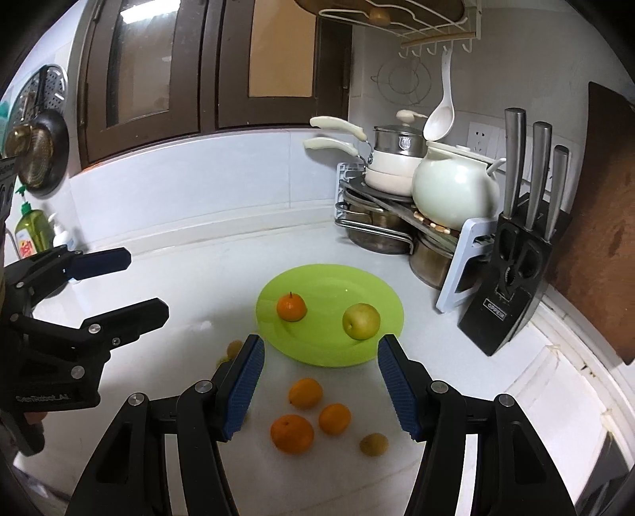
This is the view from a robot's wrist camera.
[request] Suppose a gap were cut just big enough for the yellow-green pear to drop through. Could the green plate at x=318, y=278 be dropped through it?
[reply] No
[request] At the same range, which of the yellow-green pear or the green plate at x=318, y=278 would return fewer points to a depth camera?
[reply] The yellow-green pear
